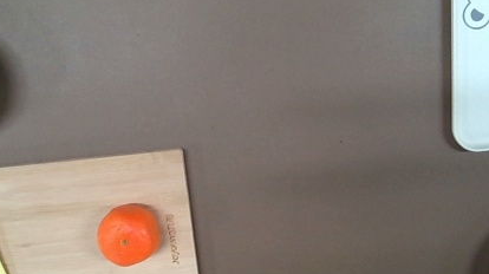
A grasp on the orange located at (128, 230) requires a jaw opening of about 2.9 in.
The vector from the orange located at (128, 230) to the wooden cutting board located at (50, 207) has a length of 5.0 in.
